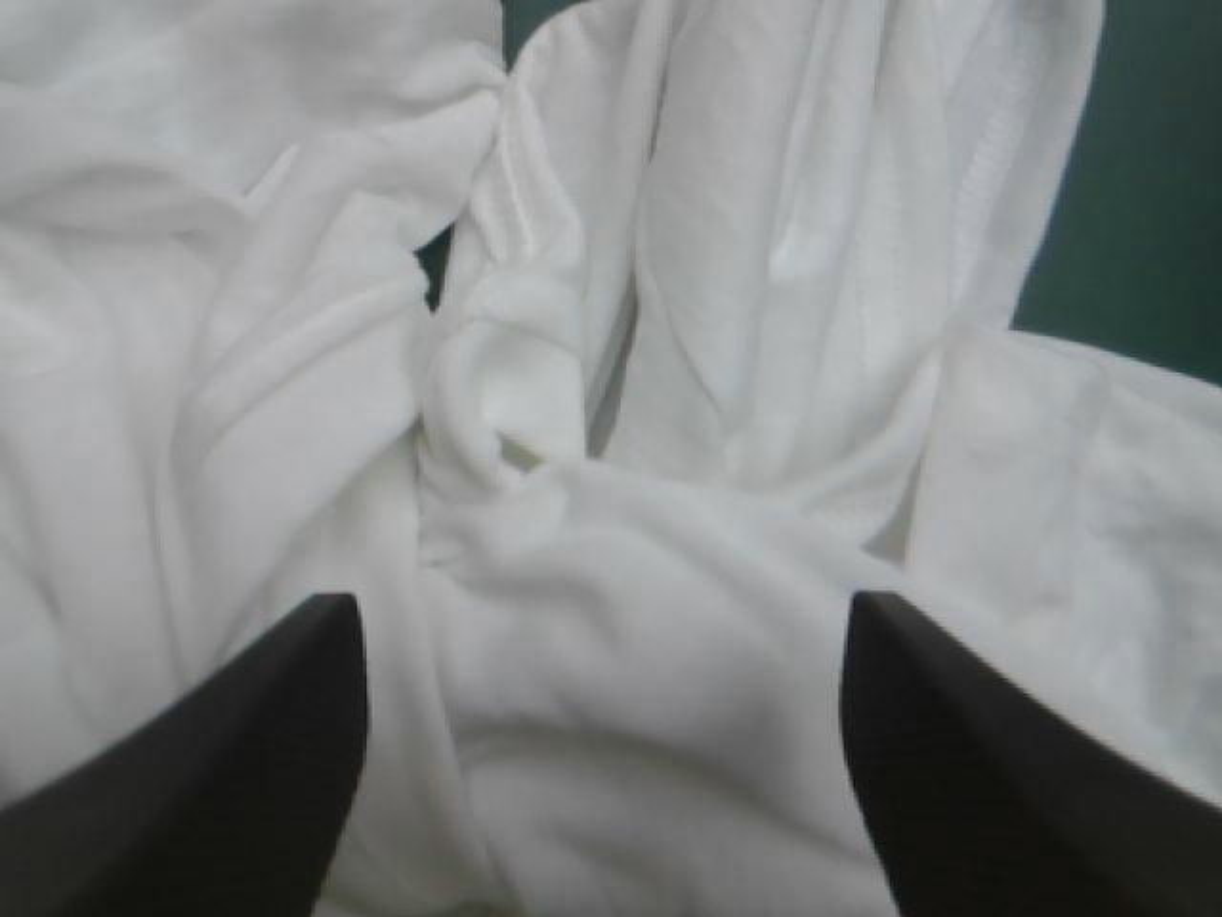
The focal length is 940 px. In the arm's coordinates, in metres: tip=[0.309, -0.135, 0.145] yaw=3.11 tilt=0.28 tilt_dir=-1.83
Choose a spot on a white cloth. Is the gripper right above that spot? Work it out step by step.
White cloth: at (718, 386)
Spot straight below the gripper: (606, 617)
Offset right in the picture: about 0.021 m
Offset up in the picture: about 0.032 m
Picture right, in the arm's axes = (cos(yaw), sin(yaw)) = (cos(3.11), sin(3.11)) = (-1.000, 0.032)
Picture up, in the arm's axes = (-sin(yaw), cos(yaw)) = (-0.032, -1.000)
Move = offset right * picture right + offset up * picture up = 0.021 * (-1.000, 0.032) + 0.032 * (-0.032, -1.000) = (-0.022, -0.031) m
Target = tip + move = (0.309, -0.135) + (-0.022, -0.031) = (0.287, -0.166) m
Length of the move = sqrt((-0.022)^2 + (-0.031)^2) = 0.038 m
Lined up (within 0.02 m)? 0.038 >= 0.02, so no
